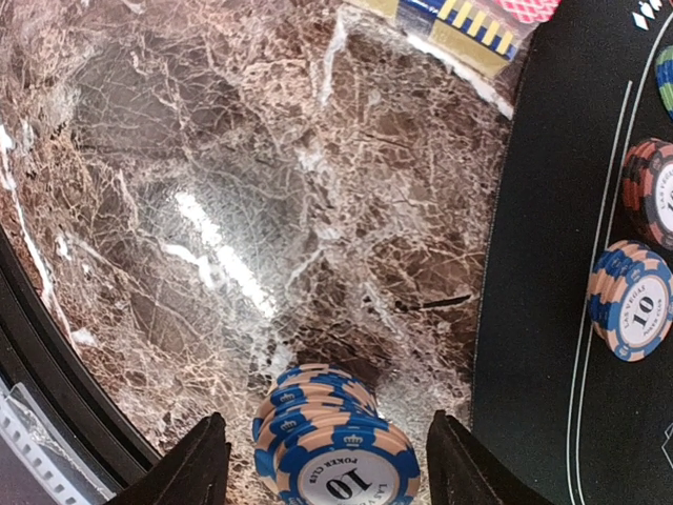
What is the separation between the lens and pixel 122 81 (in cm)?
11.8

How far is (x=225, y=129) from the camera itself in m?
0.117

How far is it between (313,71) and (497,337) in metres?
0.113

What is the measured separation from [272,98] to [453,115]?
0.202ft

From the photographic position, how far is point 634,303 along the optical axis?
0.315 ft

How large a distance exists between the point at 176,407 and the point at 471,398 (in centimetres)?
12.0

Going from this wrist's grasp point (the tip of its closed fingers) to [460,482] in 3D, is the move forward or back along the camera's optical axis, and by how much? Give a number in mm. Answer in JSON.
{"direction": "back", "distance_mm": 25}

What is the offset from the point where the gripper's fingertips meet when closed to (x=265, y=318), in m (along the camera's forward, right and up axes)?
(0.031, -0.022, 0.029)

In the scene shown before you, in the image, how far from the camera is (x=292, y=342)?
4.93 inches

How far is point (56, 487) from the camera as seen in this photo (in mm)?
152

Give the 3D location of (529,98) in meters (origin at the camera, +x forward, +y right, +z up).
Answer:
(0.104, 0.071, 0.054)

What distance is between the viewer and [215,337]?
0.128 meters

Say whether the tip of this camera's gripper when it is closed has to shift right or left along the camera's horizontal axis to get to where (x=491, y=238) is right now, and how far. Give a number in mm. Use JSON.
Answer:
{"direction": "right", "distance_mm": 55}

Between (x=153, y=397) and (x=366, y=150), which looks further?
(x=153, y=397)

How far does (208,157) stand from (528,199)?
0.367 ft

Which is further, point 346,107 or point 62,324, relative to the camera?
point 62,324

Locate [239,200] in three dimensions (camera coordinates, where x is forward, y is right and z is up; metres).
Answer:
(0.120, -0.030, 0.018)

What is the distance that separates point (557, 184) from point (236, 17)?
0.131 meters

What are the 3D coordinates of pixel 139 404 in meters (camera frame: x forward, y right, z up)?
(0.136, -0.084, -0.067)

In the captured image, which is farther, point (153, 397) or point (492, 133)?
point (153, 397)

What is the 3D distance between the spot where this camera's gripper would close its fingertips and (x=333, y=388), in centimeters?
1.5

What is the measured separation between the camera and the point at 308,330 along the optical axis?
124 millimetres

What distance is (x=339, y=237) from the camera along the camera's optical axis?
11.9 centimetres

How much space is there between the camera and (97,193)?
0.410ft

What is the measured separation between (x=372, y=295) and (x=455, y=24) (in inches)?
3.59
